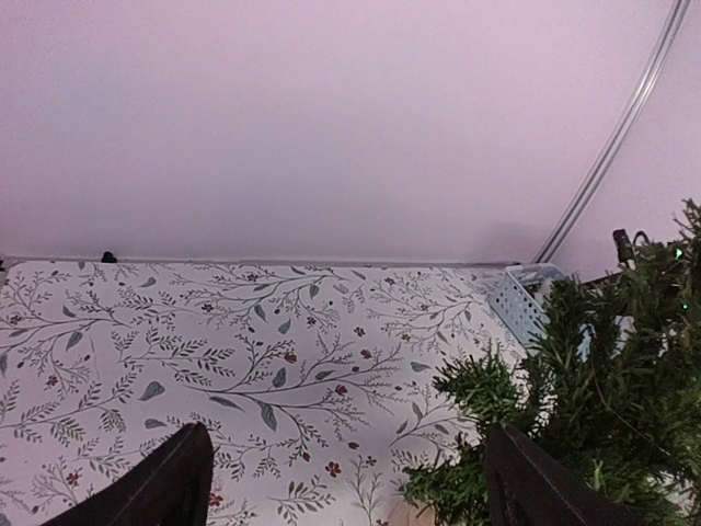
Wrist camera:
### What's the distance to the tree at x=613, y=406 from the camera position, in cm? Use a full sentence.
From the viewpoint of this photo, the tree at x=613, y=406 is 16.5 centimeters away.

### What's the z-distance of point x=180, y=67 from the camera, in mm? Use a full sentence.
From the viewpoint of this photo, point x=180, y=67 is 364 millimeters away.

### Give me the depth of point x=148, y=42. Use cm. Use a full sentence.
Looking through the camera, point x=148, y=42 is about 32.9 centimeters away.

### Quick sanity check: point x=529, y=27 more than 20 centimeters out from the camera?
Yes

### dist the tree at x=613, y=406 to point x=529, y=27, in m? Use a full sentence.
Measured in 3D, the distance from the tree at x=613, y=406 to point x=529, y=27 is 0.572 meters.

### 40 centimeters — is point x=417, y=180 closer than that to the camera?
No

